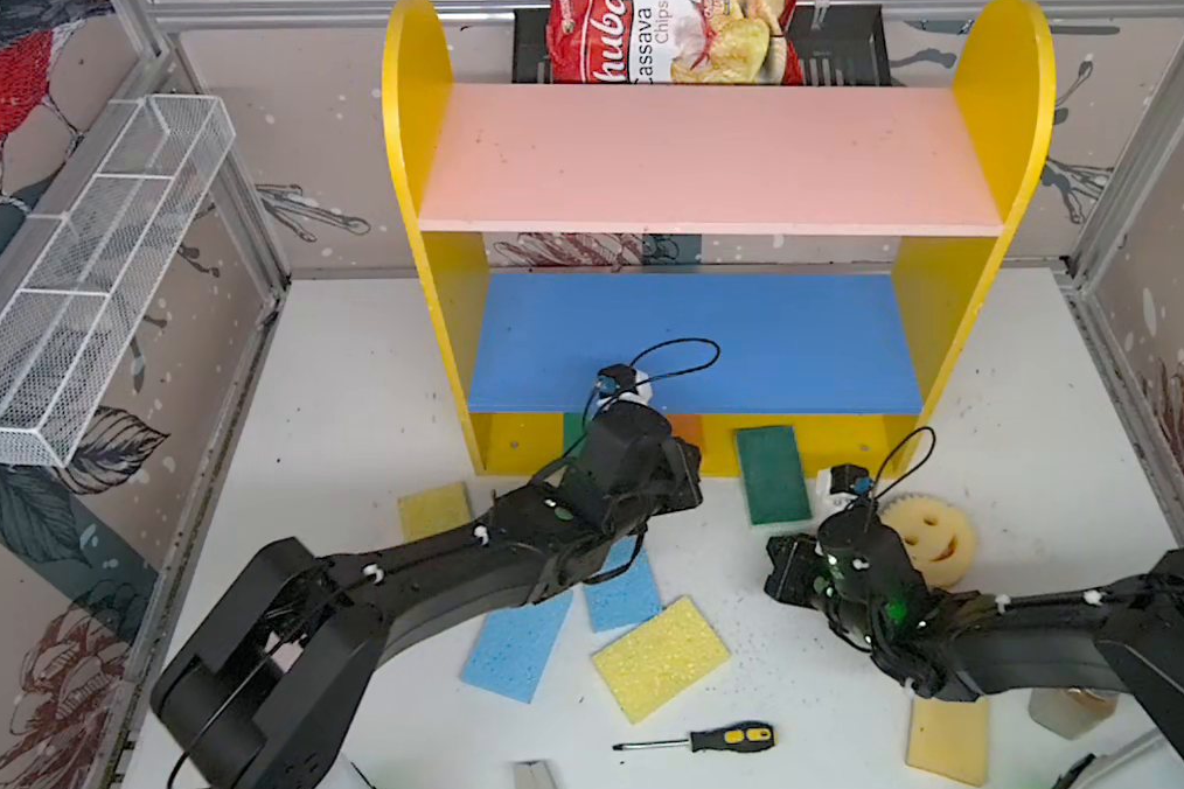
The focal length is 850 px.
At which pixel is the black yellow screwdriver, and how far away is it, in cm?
(737, 732), 81.0 cm
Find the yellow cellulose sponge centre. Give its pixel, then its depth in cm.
(656, 660), 86.1 cm
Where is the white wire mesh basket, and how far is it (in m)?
(25, 388), 0.713 m
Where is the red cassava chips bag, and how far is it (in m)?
(608, 26), 0.884 m
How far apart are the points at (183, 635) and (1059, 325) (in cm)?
116.5
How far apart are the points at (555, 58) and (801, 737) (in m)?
0.737
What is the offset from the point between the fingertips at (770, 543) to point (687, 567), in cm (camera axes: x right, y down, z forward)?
-9.0, 3.0, 1.3
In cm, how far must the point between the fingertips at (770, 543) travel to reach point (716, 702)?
17.4
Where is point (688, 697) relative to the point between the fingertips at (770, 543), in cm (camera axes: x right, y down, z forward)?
-9.4, 13.7, -7.5
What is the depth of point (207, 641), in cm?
47.1
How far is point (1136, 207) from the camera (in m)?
1.152
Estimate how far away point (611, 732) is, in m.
0.839
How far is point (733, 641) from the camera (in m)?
0.886
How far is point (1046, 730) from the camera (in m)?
0.824
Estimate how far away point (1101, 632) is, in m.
0.499
